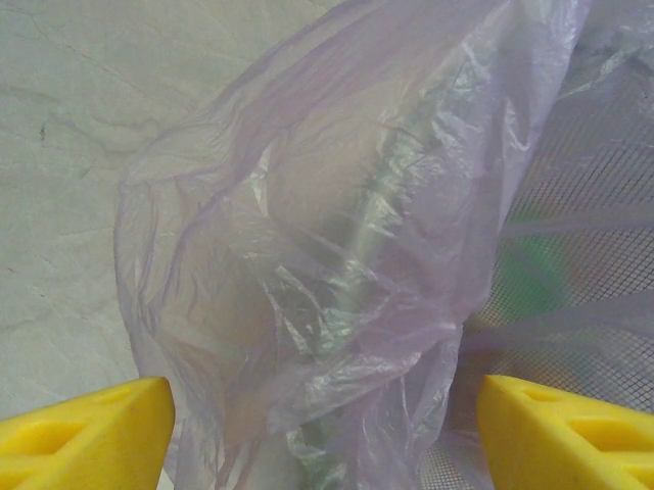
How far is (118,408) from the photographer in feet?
0.239

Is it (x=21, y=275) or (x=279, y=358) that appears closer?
(x=279, y=358)

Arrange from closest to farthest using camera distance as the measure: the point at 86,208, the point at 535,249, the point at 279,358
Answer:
the point at 279,358, the point at 535,249, the point at 86,208

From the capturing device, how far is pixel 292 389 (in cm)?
6.4

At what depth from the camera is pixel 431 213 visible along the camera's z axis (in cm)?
6.9

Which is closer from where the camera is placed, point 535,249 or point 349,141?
point 349,141

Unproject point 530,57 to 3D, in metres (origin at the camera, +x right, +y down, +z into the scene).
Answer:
(0.037, -0.033, 0.070)

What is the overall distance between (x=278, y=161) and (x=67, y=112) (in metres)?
0.325

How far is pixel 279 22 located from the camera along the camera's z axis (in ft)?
1.357

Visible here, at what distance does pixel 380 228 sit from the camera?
6.6 centimetres

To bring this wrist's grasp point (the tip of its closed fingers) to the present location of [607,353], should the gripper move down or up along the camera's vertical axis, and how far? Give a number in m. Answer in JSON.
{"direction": "down", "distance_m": 0.032}

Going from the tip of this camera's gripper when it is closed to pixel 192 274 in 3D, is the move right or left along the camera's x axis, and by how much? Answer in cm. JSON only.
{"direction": "left", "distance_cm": 2.6}

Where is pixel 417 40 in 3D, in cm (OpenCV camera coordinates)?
(1.9, -4.0, 7.7)

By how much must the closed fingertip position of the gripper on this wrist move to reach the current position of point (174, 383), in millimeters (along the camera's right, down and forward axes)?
(-35, -3, 1)

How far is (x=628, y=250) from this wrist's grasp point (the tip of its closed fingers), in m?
0.223

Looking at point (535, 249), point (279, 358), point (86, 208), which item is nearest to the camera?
point (279, 358)

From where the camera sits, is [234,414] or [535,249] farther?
[535,249]

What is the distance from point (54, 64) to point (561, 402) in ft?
1.316

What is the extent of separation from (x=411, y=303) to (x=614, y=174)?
0.189 meters

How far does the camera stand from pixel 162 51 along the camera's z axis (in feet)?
1.179

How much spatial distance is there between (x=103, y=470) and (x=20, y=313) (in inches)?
11.09

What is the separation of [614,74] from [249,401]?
0.167 metres

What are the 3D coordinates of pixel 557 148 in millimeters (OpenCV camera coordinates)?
(115, -48, 194)

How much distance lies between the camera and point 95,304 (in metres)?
0.302

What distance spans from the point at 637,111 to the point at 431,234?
0.503ft

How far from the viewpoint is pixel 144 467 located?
0.080 metres

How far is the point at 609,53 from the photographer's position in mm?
136
